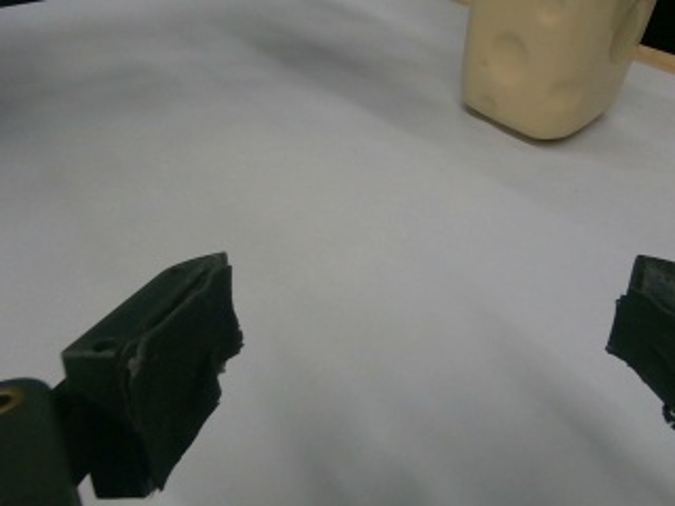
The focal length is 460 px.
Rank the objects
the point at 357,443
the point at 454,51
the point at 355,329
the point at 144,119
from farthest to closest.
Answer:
1. the point at 454,51
2. the point at 144,119
3. the point at 355,329
4. the point at 357,443

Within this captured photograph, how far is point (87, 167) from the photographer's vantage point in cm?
27.3

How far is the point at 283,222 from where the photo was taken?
23.3cm

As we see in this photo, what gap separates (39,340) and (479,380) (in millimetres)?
173

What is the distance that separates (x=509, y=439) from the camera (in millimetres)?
151

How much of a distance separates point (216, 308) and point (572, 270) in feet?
0.570

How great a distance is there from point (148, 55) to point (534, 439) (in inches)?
15.17

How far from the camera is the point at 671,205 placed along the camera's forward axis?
8.98 inches

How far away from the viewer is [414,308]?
0.628 ft

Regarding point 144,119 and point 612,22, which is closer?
point 612,22

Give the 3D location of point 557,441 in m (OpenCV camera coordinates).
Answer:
(0.075, 0.064, 0.149)

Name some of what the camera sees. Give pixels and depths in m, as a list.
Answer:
- cup [549, 64]: 0.235 m

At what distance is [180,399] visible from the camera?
0.244 ft

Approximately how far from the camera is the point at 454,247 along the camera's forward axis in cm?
21.4

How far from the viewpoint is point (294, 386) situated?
0.170 metres

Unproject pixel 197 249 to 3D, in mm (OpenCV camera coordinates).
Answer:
(-65, -1, 222)

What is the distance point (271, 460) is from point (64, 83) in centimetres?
32.6

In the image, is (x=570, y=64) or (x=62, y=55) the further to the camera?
(x=62, y=55)
